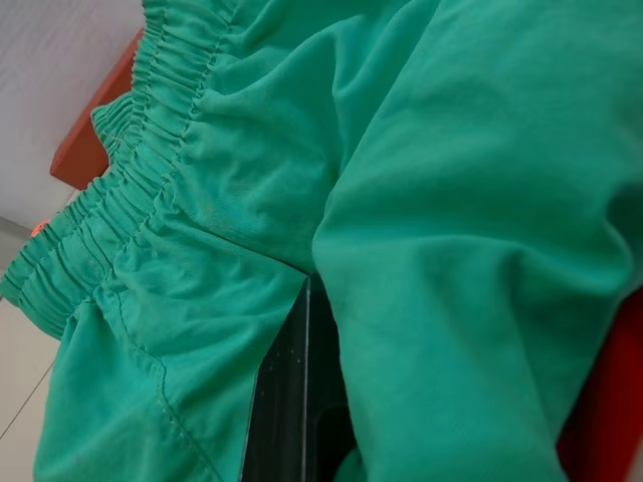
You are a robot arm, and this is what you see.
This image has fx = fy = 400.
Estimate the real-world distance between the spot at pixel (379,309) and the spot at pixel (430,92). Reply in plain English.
The spot at pixel (379,309) and the spot at pixel (430,92) sit about 4.0 cm from each other.
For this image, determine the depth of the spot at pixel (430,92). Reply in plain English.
The spot at pixel (430,92) is at a depth of 7.0 cm.
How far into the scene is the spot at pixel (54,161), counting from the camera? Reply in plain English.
Measured from the camera, the spot at pixel (54,161) is 63.0 cm away.
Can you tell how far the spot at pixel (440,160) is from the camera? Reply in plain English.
As far as I can tell, the spot at pixel (440,160) is 6.5 cm from the camera.
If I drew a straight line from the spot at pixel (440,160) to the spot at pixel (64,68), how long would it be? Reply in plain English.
The segment joining the spot at pixel (440,160) and the spot at pixel (64,68) has a length of 77.7 cm.
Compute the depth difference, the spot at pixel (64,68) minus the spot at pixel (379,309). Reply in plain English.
The spot at pixel (64,68) sits deeper in the scene than the spot at pixel (379,309), by 58.5 cm.
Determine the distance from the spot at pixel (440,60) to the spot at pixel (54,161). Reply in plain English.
The estimated distance from the spot at pixel (54,161) to the spot at pixel (440,60) is 72.3 cm.
